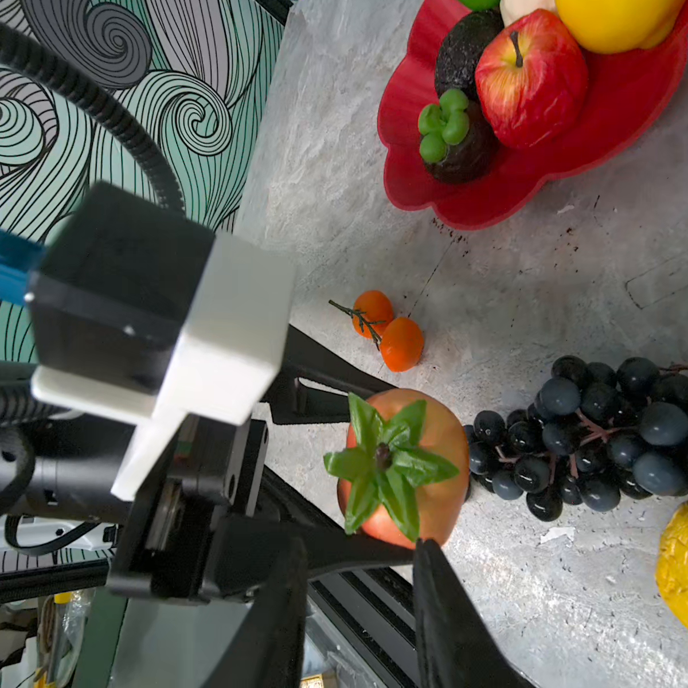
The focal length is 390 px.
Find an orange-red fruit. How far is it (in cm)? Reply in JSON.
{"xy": [401, 337], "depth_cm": 31.7}
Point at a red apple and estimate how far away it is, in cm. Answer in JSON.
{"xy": [531, 70], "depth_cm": 24.2}
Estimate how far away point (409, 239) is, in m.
0.38
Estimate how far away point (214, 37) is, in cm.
69.1
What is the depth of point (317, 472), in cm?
40.7
